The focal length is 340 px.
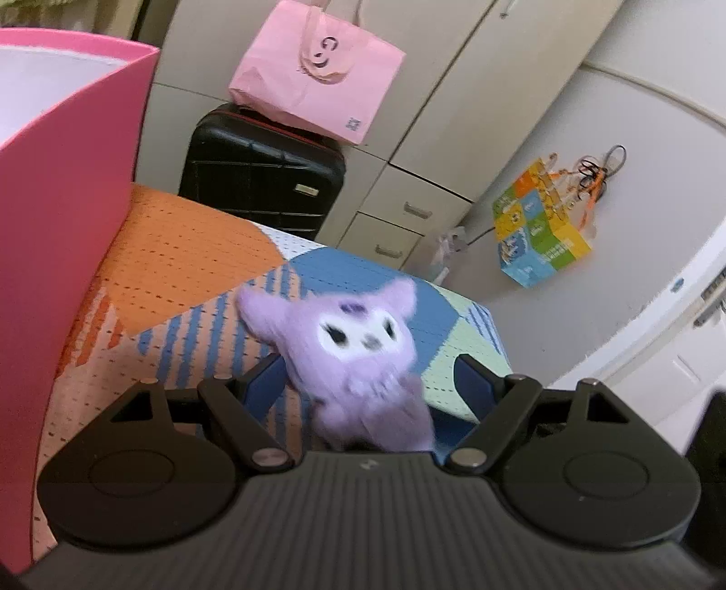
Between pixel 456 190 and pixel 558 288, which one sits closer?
pixel 558 288

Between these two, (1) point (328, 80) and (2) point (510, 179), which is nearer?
(1) point (328, 80)

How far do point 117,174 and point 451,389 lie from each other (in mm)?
249

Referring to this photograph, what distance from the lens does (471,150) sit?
0.930 m

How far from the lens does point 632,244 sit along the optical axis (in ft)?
1.766

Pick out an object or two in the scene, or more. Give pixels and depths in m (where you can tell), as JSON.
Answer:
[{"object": "purple plush toy", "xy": [363, 359], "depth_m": 0.145}, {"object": "tall pink box", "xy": [68, 182]}, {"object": "patterned mat", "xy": [191, 254], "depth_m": 0.190}]

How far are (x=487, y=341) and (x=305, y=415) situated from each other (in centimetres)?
19.5

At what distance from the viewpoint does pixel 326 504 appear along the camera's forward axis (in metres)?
0.045

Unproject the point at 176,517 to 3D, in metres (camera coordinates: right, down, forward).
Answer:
(-0.030, 0.038, 0.037)

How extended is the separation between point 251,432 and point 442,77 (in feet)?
3.012

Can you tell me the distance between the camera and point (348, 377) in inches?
5.84

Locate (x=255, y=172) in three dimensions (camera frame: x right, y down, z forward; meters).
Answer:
(-0.229, -0.221, 0.648)

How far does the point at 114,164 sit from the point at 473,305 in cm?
32.1

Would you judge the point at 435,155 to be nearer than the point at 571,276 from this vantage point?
No

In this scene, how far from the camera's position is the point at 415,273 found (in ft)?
3.768

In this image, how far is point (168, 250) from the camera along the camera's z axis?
0.182 m

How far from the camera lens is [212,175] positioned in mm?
635

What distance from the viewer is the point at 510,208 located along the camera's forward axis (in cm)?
78.7
